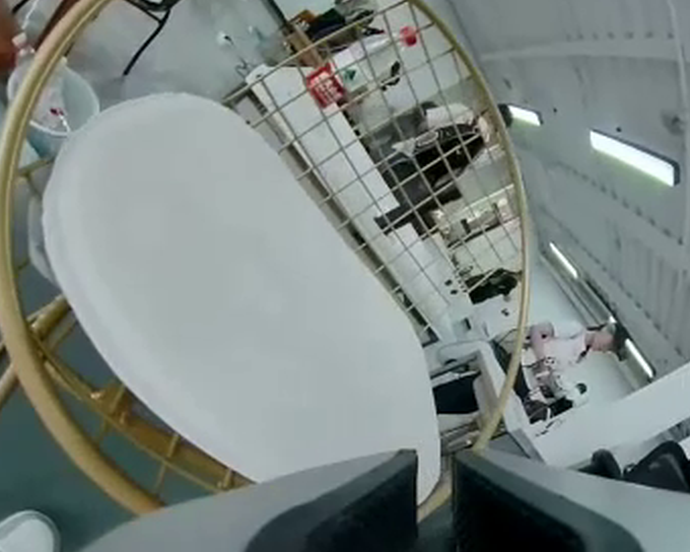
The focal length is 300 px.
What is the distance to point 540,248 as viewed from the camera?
486.8 centimetres

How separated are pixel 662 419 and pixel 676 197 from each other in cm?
203.4

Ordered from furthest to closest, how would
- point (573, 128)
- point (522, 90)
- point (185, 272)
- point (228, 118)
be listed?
point (522, 90)
point (573, 128)
point (228, 118)
point (185, 272)

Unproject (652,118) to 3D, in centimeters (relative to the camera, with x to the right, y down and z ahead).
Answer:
(238.6, -141.8, 157.3)

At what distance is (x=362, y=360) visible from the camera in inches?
10.89

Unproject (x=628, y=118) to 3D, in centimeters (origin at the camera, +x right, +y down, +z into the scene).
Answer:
(245.8, -156.8, 189.3)

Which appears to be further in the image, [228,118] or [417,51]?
[417,51]

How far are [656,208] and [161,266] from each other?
3639 millimetres

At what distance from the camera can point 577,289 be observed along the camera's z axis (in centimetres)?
419.1

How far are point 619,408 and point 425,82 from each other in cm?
542.2

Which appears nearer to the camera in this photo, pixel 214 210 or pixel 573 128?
pixel 214 210

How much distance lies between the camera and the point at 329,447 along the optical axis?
18.6 cm

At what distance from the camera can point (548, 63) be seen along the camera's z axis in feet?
9.223

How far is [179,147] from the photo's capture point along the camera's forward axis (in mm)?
203

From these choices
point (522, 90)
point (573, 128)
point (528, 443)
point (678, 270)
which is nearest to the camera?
point (528, 443)

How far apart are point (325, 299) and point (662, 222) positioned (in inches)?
138.96

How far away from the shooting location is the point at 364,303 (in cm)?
33.9

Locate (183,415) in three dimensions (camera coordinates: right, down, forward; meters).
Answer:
(-0.072, 0.057, 0.123)

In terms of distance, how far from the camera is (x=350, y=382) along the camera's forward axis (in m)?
0.244

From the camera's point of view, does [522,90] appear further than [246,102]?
Yes

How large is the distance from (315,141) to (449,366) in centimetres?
117.4

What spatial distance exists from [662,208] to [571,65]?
72.19 inches

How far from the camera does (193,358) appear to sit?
5.71 inches
